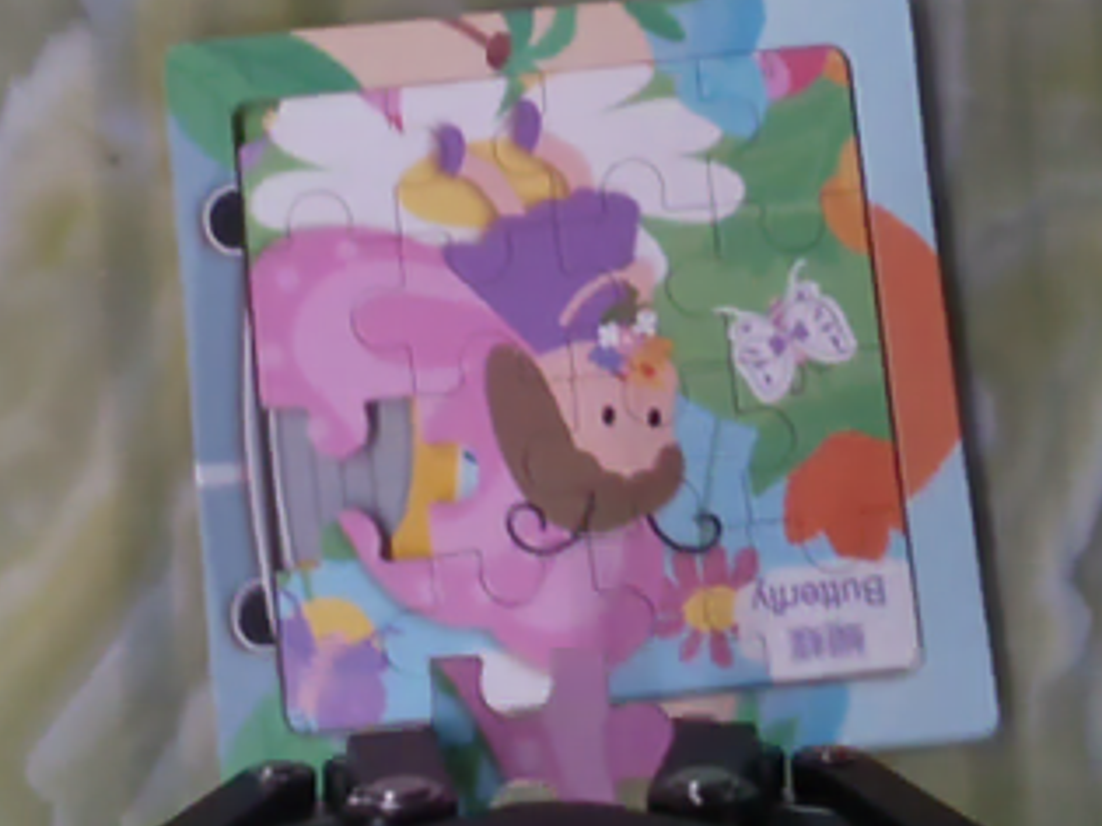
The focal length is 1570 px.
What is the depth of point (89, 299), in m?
0.309
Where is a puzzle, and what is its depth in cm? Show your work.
Pixel: (596, 453)
Opposite edges: (240, 421), (950, 354)
Span in pixels = √((950 - 240)² + (421 - 354)²) = 713 px
Actual span ≈ 13.7 cm
Depth = focal length × actual span / span in pixels = 1570 × 13.7 / 713 = 30.2 cm
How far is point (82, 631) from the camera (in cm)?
30.3
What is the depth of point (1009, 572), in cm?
30.5
